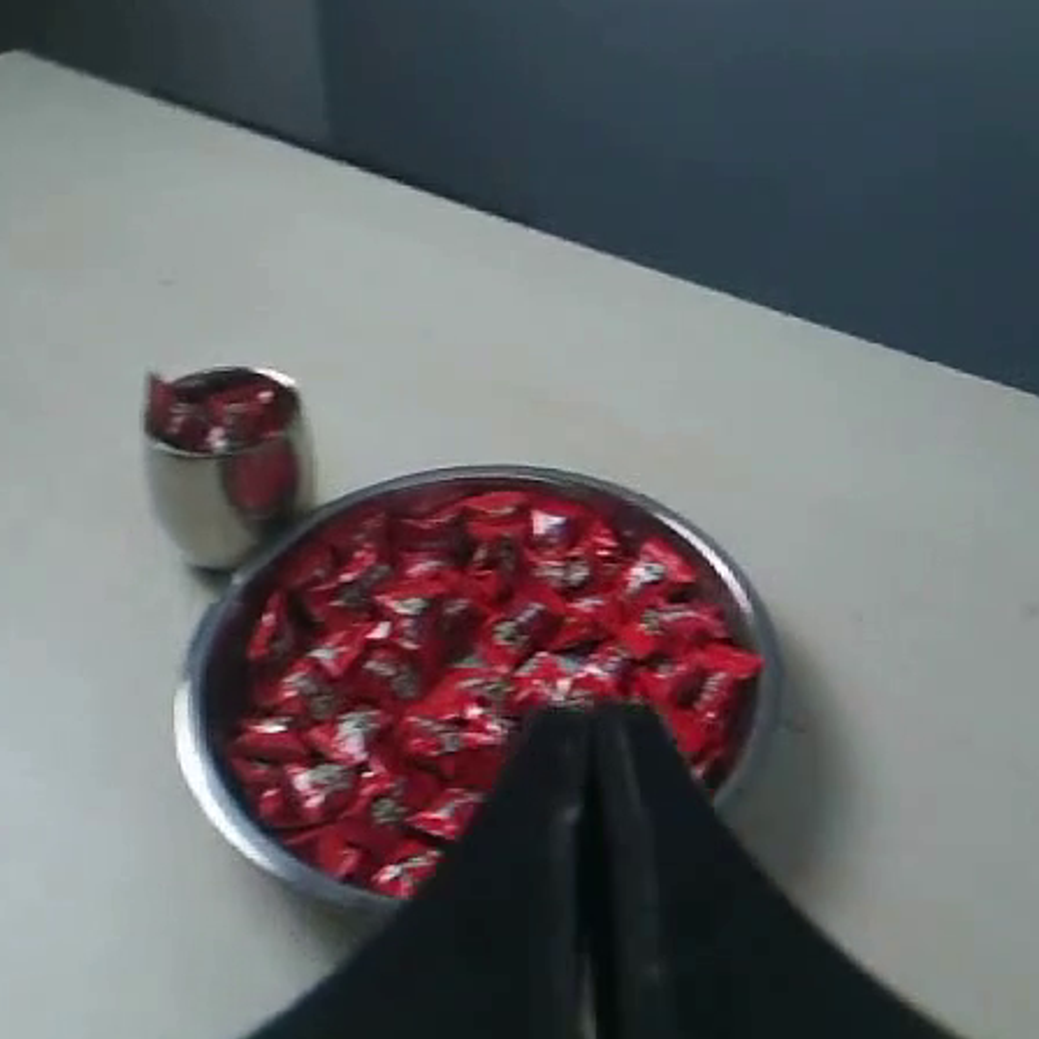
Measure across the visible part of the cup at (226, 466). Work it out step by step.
True size ≈ 6.8 cm
Opposite edges: (150, 482), (311, 450)
Size in the image = sqrt((311 - 150)^2 + (482 - 450)^2) = 164 px
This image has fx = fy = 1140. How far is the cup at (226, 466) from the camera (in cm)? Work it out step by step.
Depth = focal length * true size / size in the image = 1140 * 6.8 / 164 = 47.3 cm
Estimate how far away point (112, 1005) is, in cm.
37.8
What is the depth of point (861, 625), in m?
0.527
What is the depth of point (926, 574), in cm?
55.6
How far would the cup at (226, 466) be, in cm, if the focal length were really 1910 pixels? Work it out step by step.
Depth = focal length * true size / size in the image = 1910 * 6.8 / 164 = 79.2 cm
